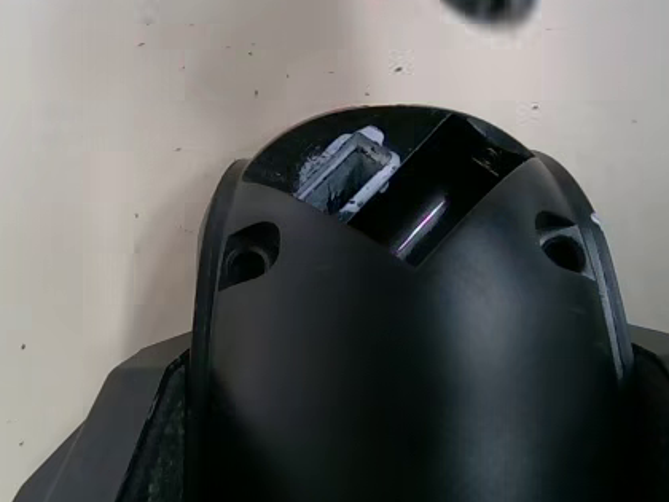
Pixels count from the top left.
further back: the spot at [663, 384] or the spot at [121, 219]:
the spot at [121, 219]
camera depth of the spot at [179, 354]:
8.4 centimetres
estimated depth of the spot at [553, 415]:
7.4 centimetres
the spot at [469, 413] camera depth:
7.4 centimetres
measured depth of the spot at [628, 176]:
12.1 centimetres
